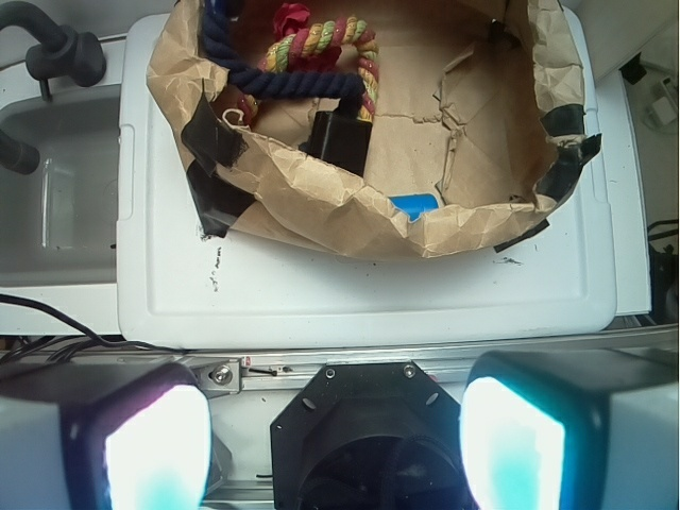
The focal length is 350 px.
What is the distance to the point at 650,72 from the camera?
0.287m

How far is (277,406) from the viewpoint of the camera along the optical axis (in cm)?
28.1

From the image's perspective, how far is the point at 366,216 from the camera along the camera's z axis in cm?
17.2

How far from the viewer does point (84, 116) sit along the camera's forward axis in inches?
11.90

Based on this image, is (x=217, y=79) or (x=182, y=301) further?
(x=182, y=301)

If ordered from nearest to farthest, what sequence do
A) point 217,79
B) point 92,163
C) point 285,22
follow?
1. point 217,79
2. point 285,22
3. point 92,163

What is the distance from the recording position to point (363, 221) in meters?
0.175

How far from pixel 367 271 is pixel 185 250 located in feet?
0.492

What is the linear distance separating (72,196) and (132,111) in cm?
9.2

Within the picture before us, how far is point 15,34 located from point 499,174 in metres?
0.462

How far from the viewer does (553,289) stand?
0.279 m

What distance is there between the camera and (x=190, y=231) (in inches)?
11.34

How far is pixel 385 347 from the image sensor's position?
28.0cm

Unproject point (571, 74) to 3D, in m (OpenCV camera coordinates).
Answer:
(0.142, -0.106, 0.187)

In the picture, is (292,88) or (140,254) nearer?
(292,88)

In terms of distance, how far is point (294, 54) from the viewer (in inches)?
9.67

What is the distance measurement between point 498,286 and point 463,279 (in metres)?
0.029

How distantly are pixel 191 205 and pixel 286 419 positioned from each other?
0.185m

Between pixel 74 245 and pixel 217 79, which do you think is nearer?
pixel 217 79

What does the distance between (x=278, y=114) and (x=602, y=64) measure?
0.277 metres

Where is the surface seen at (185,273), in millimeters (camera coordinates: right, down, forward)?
(-113, 11, 286)

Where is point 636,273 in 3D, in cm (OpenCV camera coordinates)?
(27.1, 1.2, 28.0)

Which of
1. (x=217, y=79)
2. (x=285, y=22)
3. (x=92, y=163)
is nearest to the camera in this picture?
(x=217, y=79)
